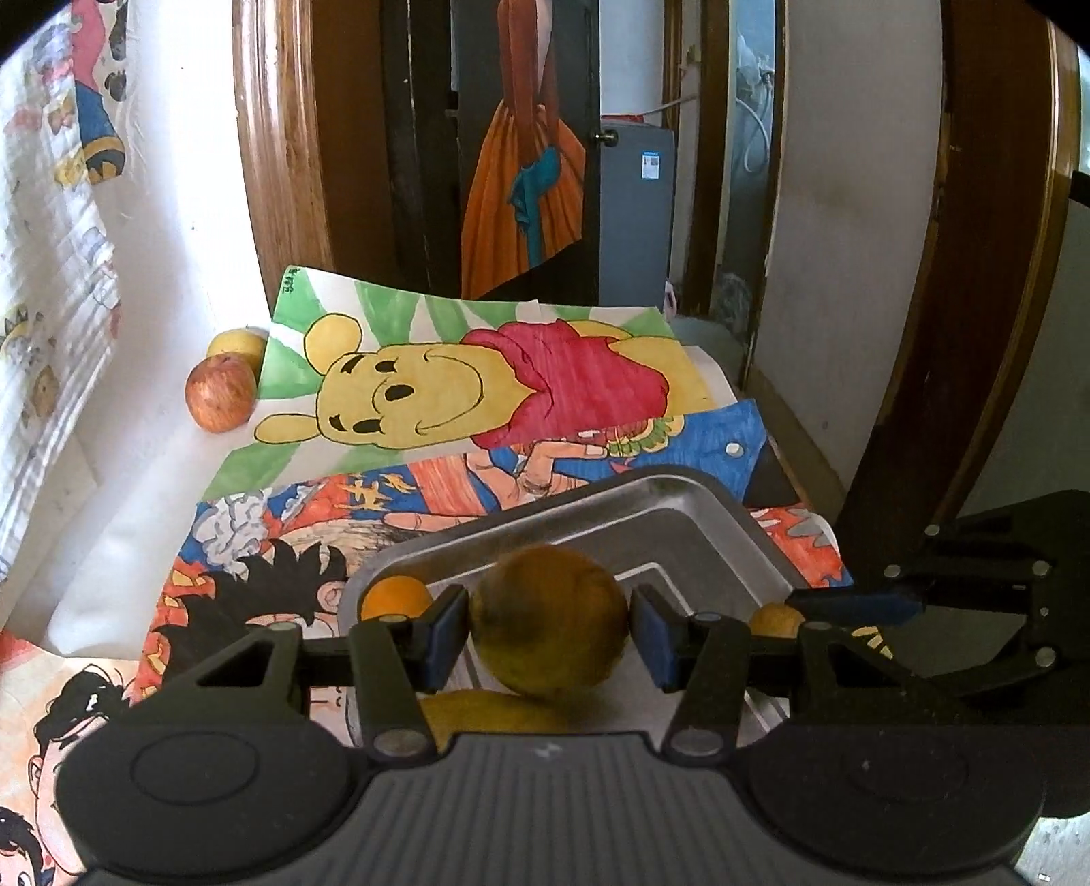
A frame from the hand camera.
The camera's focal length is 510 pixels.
Q: Give me the width of the brownish-yellow fruit at pixel (546, 610), please.
[A] 5cm [B] 8cm
A: [A] 5cm
Q: i need the depth for the brownish-yellow fruit at pixel (546, 610)
[A] 14cm [B] 6cm
A: [A] 14cm
Q: Between the brownish-yellow fruit at pixel (546, 610) and the tray at pixel (672, 530), how far is it?
[A] 13cm [B] 7cm
A: [A] 13cm
Q: the depth at the tray?
[A] 171cm [B] 25cm [C] 48cm [D] 91cm
A: [B] 25cm
